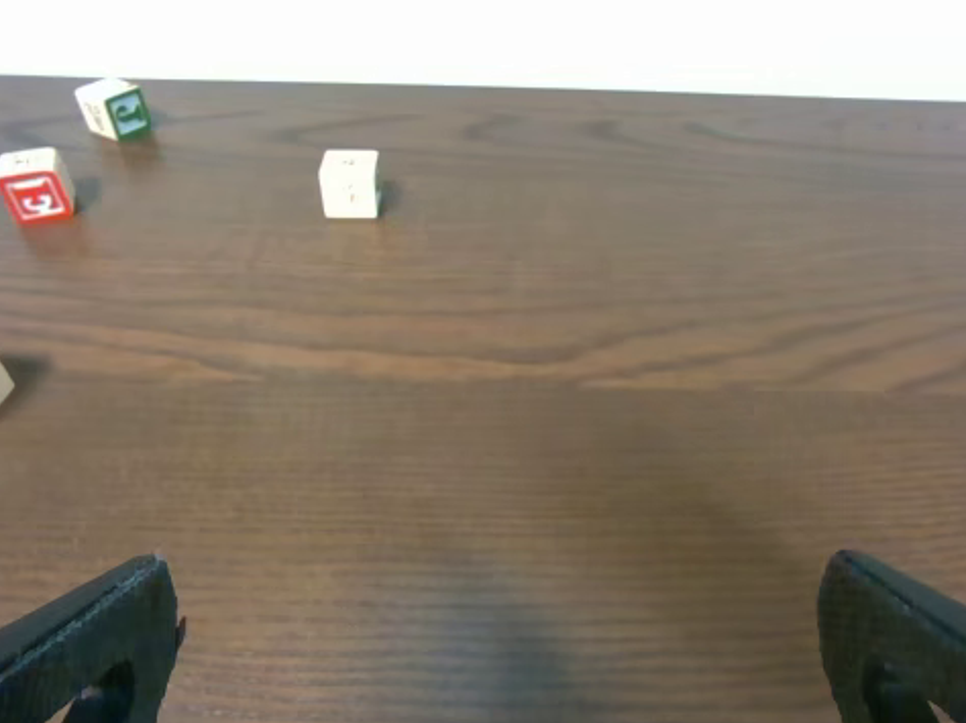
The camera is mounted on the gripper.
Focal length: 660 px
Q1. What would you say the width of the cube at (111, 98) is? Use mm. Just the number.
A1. 43

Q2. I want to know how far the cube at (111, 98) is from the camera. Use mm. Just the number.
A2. 444

